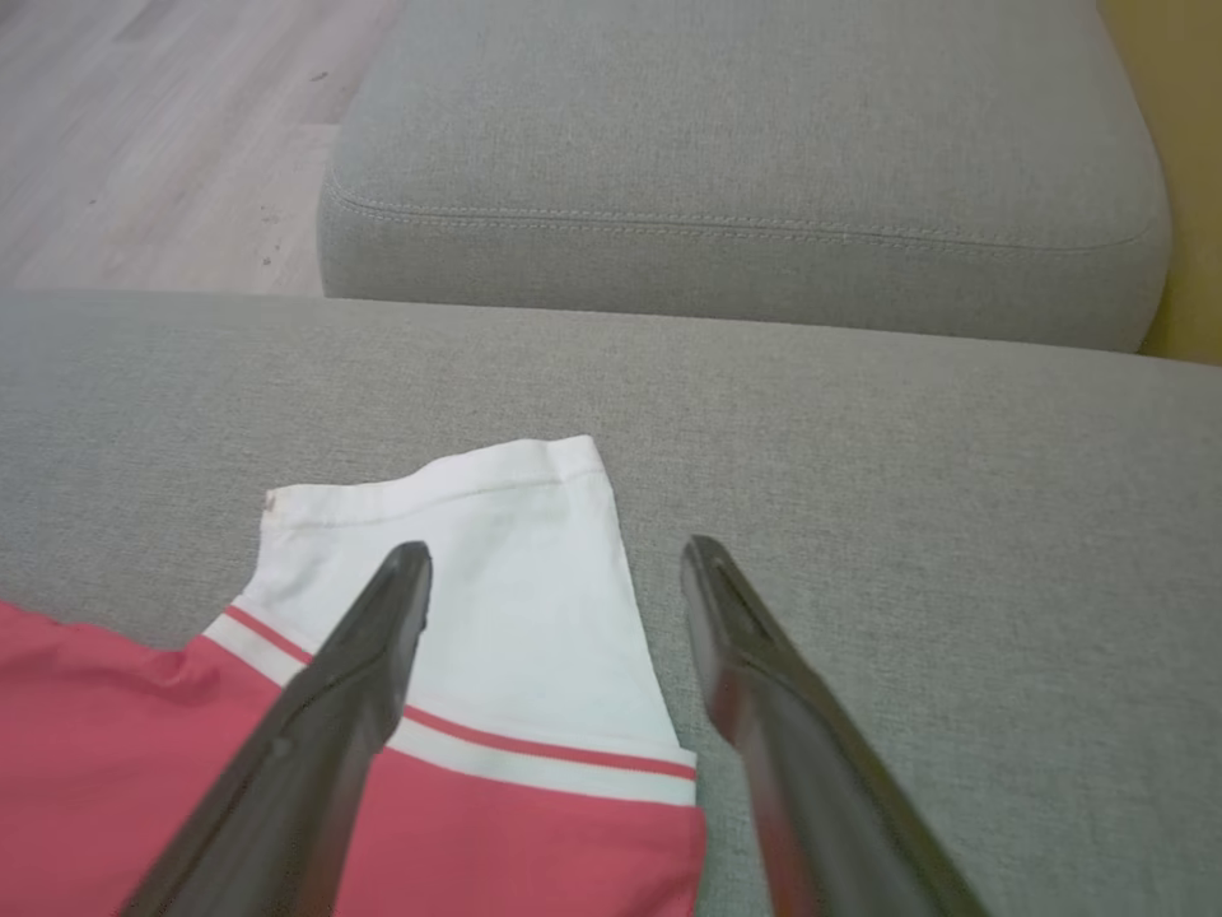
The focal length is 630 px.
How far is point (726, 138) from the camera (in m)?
0.372
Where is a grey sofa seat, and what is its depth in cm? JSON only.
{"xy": [859, 163], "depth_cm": 35.5}
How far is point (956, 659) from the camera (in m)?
0.196
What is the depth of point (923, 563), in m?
0.213
